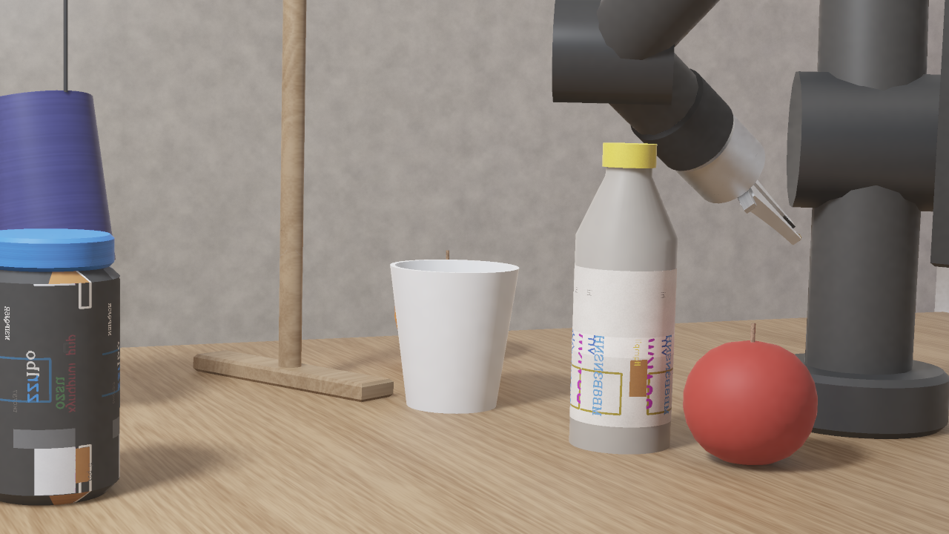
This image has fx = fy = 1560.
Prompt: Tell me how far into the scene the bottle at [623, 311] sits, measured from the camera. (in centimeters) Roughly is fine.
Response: 85 cm

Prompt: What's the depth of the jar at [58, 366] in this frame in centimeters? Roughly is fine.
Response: 71 cm

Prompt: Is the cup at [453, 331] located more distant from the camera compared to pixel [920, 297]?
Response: No

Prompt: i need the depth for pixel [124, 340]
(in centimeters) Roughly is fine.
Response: 400 cm

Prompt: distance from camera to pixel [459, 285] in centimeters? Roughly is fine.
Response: 94 cm

